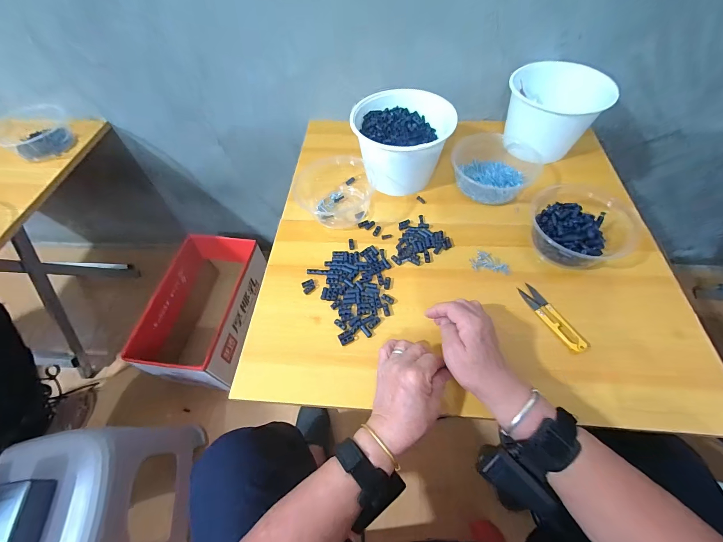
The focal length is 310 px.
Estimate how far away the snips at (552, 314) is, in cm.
40.7
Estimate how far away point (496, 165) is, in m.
0.508
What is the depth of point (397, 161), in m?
0.484
